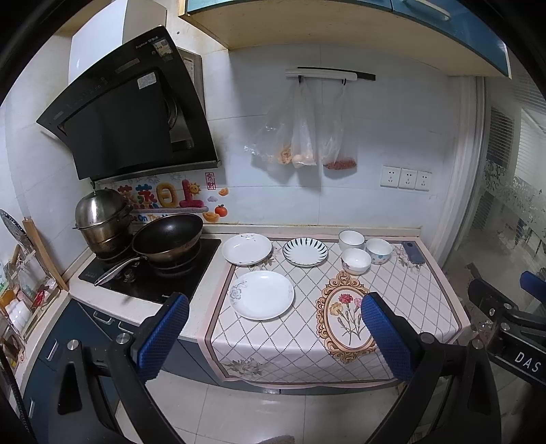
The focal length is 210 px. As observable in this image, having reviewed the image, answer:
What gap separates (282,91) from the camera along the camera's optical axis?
0.647 meters

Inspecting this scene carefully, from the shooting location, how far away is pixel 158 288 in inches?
27.08

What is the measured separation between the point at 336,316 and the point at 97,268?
1.115 metres

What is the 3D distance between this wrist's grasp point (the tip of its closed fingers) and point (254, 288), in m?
0.606

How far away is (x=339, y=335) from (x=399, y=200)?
67.1cm

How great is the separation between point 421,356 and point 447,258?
1076 mm

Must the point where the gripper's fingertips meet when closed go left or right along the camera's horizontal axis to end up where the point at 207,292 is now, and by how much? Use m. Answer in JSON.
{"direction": "left", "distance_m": 0.239}

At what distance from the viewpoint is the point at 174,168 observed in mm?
768

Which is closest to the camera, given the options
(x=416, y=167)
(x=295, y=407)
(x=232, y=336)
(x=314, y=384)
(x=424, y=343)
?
(x=424, y=343)

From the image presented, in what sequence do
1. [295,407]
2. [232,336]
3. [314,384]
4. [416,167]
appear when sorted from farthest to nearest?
[295,407], [416,167], [314,384], [232,336]

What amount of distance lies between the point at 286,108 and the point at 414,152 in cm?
57.1

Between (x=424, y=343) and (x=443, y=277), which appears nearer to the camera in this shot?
(x=424, y=343)

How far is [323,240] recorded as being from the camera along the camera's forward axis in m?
0.930

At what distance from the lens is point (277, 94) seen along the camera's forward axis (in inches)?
25.75

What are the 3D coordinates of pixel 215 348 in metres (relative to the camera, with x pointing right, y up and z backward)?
(-0.181, -0.348, -0.541)

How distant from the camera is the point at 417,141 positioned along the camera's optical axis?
0.679 metres

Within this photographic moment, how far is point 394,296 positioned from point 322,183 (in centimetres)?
53.4

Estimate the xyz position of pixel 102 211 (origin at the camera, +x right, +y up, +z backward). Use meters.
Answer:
(-0.759, 0.093, -0.685)

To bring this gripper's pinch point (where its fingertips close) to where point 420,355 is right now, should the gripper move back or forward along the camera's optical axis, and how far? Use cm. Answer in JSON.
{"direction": "back", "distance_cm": 6.9}

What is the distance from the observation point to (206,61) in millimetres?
578

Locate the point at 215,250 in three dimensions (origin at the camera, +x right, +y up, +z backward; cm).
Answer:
(-26.4, -8.0, -89.4)

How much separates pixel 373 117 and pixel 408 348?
0.840 metres

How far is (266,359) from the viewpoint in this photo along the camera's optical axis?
21.20 inches

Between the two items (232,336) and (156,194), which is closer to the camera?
(232,336)

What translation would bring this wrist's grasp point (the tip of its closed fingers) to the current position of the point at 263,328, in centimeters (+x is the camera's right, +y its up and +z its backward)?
(-3.3, -24.8, -44.0)

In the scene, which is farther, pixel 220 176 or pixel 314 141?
pixel 220 176

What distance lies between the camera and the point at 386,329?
8.7 centimetres
